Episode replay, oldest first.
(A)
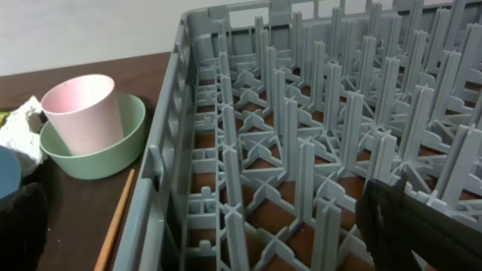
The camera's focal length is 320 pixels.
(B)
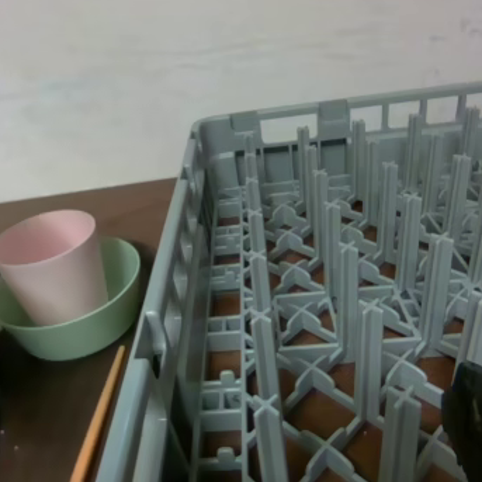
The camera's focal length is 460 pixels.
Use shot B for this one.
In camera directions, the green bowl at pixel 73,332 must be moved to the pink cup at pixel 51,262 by 1.0 centimetres to the left, 4.9 centimetres up and 1.6 centimetres back.
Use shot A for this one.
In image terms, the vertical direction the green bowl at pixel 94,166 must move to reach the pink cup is up.
